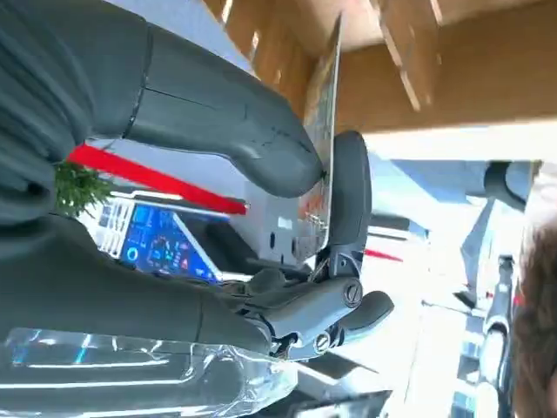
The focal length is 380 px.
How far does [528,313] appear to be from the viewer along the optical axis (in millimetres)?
695

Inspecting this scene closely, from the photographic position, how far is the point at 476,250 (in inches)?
123.29

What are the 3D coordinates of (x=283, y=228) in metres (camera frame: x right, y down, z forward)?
(0.018, 0.062, 1.192)

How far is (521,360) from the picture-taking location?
673 millimetres

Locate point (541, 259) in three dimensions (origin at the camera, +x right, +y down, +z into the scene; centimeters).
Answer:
(53.1, 10.3, 70.8)

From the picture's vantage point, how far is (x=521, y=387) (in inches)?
25.88

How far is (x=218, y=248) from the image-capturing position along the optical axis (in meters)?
1.094

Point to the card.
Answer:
(324, 131)

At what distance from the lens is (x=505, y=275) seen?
160.6 cm

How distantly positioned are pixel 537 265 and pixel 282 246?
0.699 metres

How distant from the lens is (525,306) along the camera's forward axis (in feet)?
2.306

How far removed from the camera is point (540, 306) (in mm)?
686
